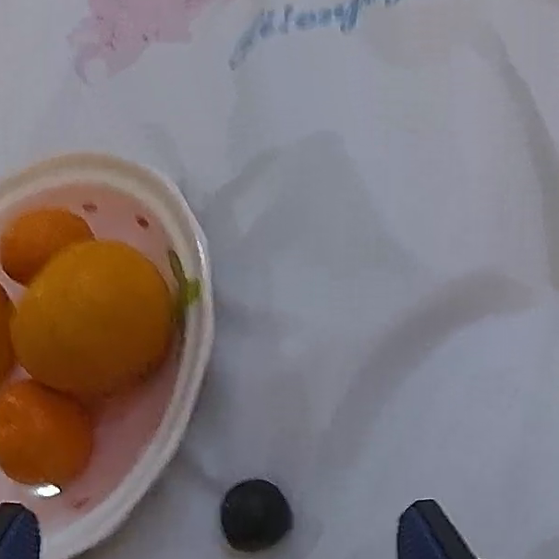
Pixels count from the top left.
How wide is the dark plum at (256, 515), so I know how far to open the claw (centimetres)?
Around 2.4 centimetres, I'd say.
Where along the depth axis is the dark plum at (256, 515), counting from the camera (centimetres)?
It's 17.9 centimetres away.
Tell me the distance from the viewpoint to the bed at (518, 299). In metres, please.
Looks like 0.164 metres.
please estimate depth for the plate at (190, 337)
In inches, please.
8.0 inches.
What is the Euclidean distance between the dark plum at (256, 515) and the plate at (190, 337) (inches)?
Roughly 2.6 inches.
